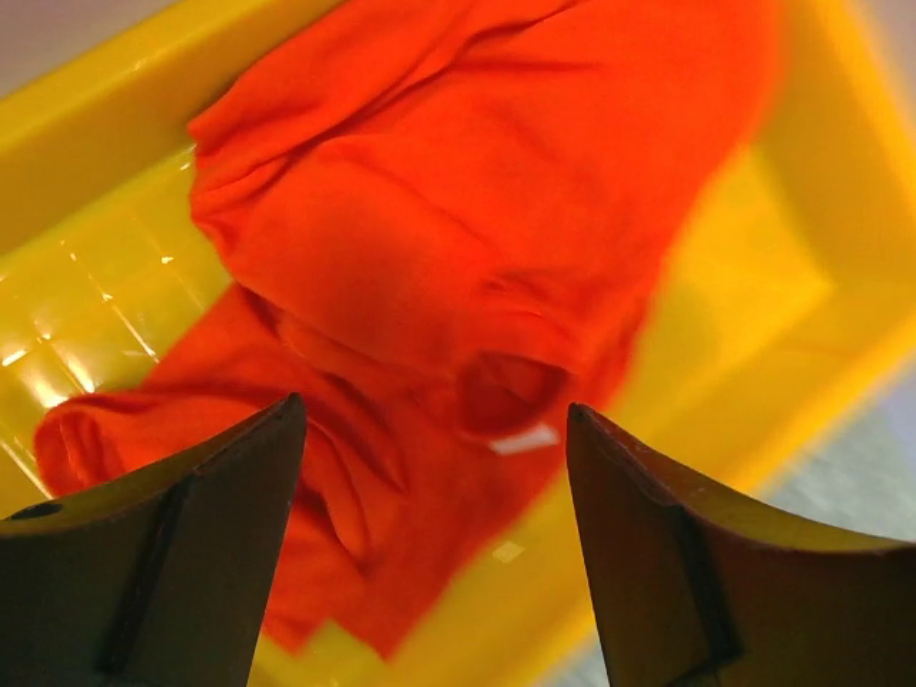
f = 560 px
Input: If the yellow tray @ (x=787, y=314) stays put, which way does the orange cloth @ (x=444, y=193) go to reach it, right or left?
Options: left | right
Output: right
Input: Quick one: in the image, is the yellow tray @ (x=787, y=314) down or up from the orange cloth @ (x=444, y=193)?
Options: down | up
Output: down
